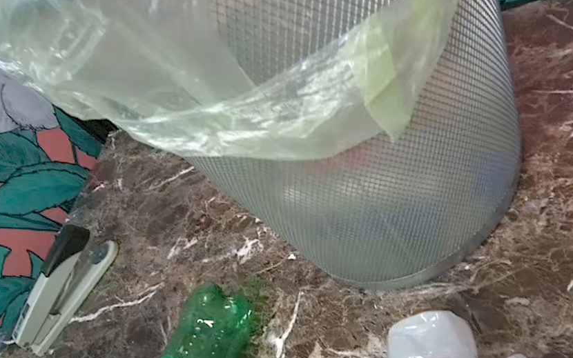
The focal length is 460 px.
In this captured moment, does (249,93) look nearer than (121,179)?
Yes

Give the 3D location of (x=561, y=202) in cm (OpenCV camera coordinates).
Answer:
(20.4, 1.6, 31.8)

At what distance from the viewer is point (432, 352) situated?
0.815 feet

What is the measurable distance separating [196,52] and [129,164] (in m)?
0.59

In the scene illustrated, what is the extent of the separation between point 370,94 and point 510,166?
0.18 m

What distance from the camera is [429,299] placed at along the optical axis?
0.34m

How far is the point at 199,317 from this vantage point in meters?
0.39

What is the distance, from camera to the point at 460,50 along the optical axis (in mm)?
244

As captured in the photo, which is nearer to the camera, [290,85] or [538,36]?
[290,85]

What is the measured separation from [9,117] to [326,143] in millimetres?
727

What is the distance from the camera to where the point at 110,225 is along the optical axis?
2.240ft

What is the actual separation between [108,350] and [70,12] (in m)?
0.44

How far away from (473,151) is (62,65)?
220 millimetres

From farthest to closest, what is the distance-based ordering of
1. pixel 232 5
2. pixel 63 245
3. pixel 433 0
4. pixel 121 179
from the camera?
1. pixel 121 179
2. pixel 63 245
3. pixel 433 0
4. pixel 232 5

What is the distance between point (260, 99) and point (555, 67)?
1.025 ft

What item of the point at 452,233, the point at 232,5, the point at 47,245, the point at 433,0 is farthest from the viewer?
the point at 47,245

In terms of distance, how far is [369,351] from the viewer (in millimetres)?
341

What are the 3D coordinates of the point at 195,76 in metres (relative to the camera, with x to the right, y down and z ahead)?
(-0.034, -0.036, 0.199)

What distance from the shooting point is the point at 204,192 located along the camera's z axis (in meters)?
0.60

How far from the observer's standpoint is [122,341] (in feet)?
1.72

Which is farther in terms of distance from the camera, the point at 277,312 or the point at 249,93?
the point at 277,312

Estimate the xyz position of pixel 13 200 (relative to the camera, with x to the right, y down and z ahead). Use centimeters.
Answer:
(-40.5, 3.9, 77.9)

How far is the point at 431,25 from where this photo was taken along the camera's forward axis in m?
0.21
